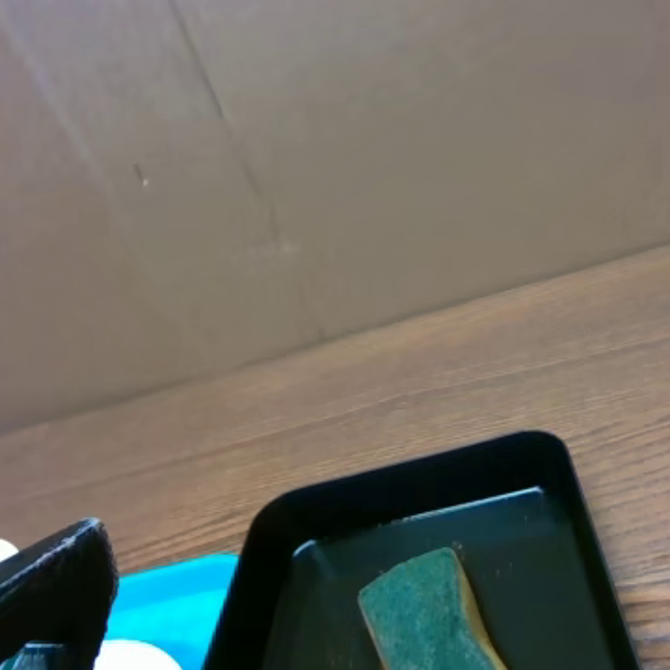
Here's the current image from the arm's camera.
Seen from the wrist camera, the black tray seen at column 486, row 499 is offset from the fingertips by 50 millimeters to the right.
Lining my fingers up with the sponge takes a sideways move of 8 millimeters to the right.
The gripper's remaining advance to be level with the sponge is 122 millimeters.
In the gripper's frame, the sponge's up/down displacement from the approach line is 155 millimeters down.
Along the camera's viewing axis, the black tray is 358 millimeters out.
